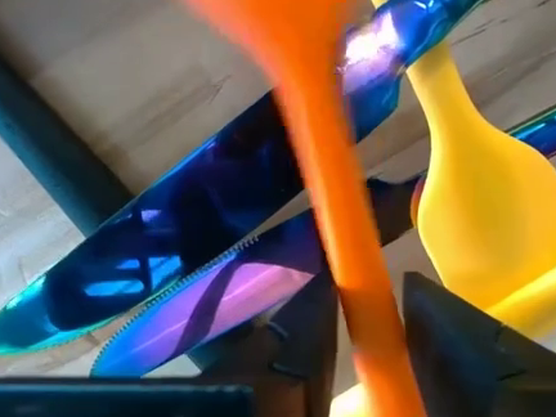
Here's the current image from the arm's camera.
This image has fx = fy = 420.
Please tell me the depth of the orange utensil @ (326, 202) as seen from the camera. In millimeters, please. That's 86 mm.
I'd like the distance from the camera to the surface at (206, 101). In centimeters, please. Around 11.7 cm.
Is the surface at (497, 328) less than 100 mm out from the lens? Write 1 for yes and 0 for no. 1
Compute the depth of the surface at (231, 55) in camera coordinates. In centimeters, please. Approximately 11.3 cm.
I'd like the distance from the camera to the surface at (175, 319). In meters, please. Estimated at 0.120 m.
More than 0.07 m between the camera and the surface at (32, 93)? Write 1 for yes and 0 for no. 1
